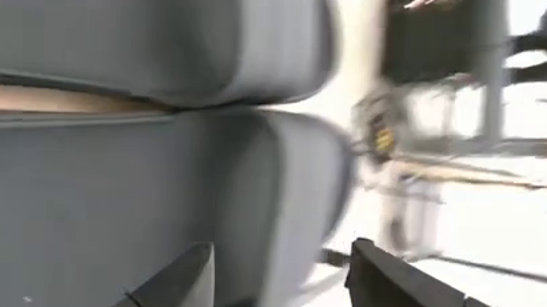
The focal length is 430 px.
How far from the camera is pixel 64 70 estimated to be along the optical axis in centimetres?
15.1

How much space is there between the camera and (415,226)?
279.3 cm

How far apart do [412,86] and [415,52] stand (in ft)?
0.842

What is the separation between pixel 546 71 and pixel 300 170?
101.23 inches

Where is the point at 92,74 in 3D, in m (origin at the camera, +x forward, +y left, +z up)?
(0.158, 0.068, 0.030)

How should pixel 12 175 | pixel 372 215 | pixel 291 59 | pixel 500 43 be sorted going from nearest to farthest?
1. pixel 12 175
2. pixel 291 59
3. pixel 500 43
4. pixel 372 215

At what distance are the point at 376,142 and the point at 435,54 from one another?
537 mm

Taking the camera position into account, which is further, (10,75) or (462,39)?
(462,39)

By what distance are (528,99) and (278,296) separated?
2563 mm

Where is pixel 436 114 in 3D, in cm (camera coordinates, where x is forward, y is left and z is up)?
(265.8, -96.1, 22.8)

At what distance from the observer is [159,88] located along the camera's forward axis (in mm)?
164

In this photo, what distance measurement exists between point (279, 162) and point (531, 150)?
8.307 feet

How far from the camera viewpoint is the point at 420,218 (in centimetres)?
281.3

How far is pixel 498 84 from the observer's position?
7.455 feet

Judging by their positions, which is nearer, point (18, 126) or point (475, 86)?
point (18, 126)

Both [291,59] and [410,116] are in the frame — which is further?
[410,116]

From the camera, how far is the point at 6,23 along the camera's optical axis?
13.7cm

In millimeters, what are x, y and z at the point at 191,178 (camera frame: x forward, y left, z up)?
(162, 32, -10)

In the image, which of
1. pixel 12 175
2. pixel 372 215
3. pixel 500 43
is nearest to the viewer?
pixel 12 175

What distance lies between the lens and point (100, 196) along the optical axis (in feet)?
0.481

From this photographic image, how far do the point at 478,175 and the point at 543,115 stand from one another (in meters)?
0.463

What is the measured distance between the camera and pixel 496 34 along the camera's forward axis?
2.182m

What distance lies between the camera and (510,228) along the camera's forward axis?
2.644m
